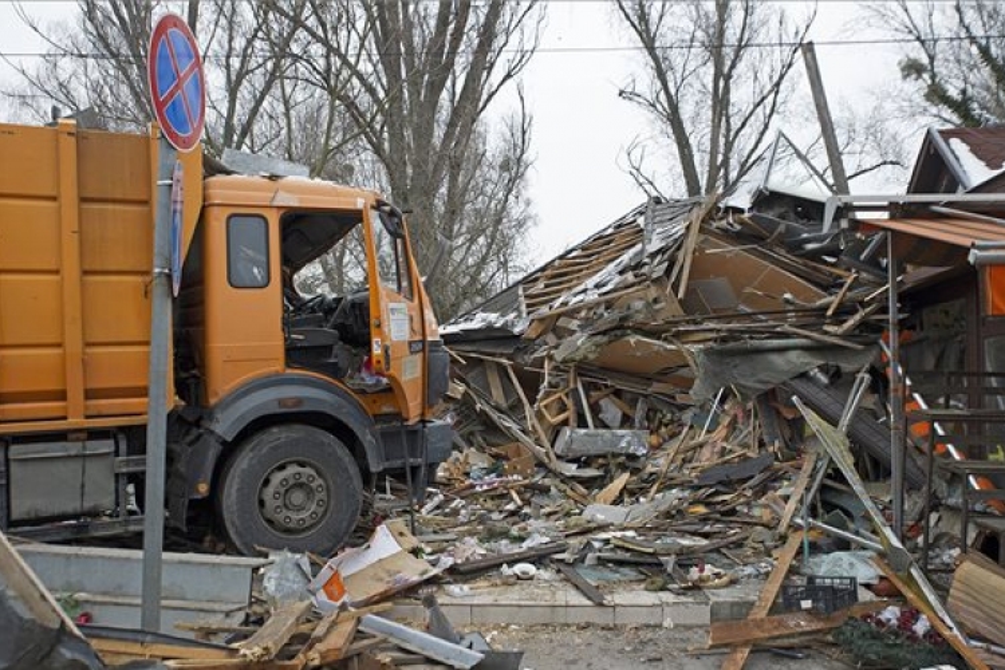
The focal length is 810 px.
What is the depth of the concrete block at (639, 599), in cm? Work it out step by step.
Endpoints: (610, 598), (660, 598)
Actual size ≈ 36.0 cm
Size in the image = 660 − 610 = 50 px
Depth = focal length × actual size / size in the image = 810 × 36.0 / 50 = 583.2 cm
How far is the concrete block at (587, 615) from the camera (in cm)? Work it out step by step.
Endpoints: (566, 614), (615, 616)
Actual size ≈ 34.3 cm
Size in the image = √((615 − 566)² + (616 − 614)²) = 49 px
Depth = focal length × actual size / size in the image = 810 × 34.3 / 49 = 567.0 cm
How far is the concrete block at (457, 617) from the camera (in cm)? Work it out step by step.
Endpoints: (440, 608), (471, 608)
Actual size ≈ 21.7 cm
Size in the image = 471 − 440 = 31 px
Depth = focal length × actual size / size in the image = 810 × 21.7 / 31 = 567.0 cm
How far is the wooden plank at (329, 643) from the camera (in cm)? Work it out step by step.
Endpoints: (356, 618), (307, 669)
Actual size ≈ 39.0 cm
Size in the image = √((356 − 307)² + (669 − 618)²) = 71 px
Depth = focal length × actual size / size in the image = 810 × 39.0 / 71 = 444.9 cm
